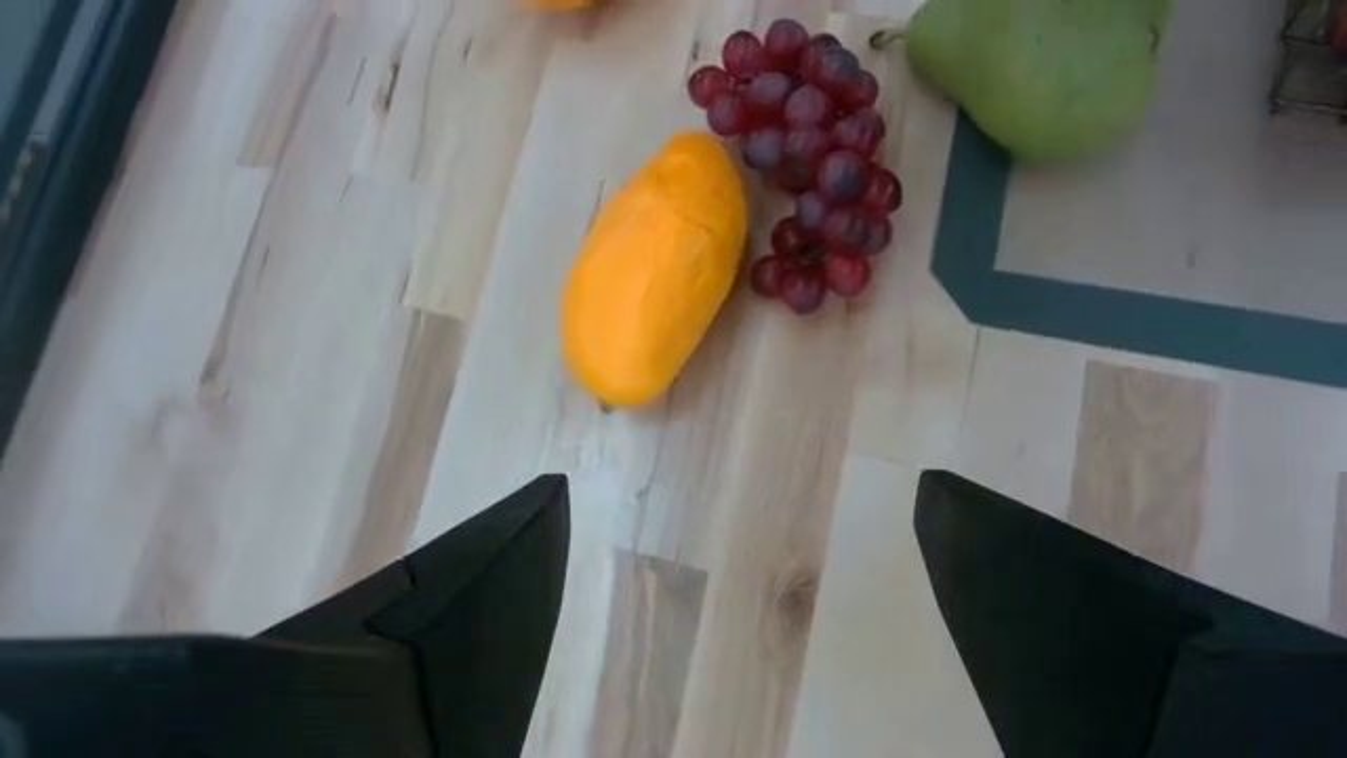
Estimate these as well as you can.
1. Teleop here, how wide is the elongated orange-yellow toy fruit so I can set the jaws? Use cm. Number only.
6.0
2. How much length does the elongated orange-yellow toy fruit have? Use cm. Number only.
11.1
